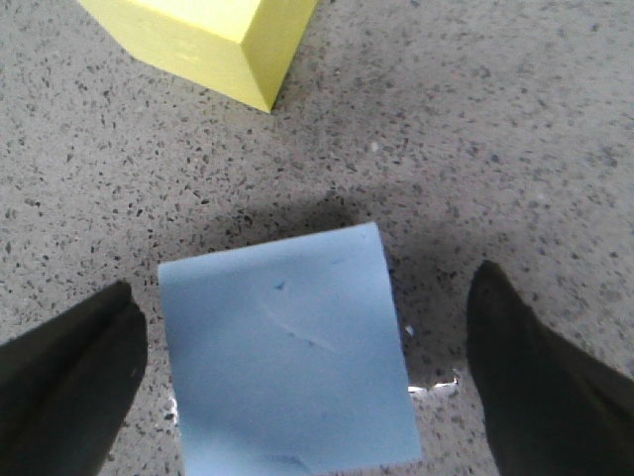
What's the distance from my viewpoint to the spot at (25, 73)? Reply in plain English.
The range from the camera to the spot at (25, 73) is 19.7 cm.
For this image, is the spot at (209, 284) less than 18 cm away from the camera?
Yes.
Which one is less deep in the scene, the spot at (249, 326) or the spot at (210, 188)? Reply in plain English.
In the depth comparison of the spot at (249, 326) and the spot at (210, 188), the closer one is the spot at (249, 326).
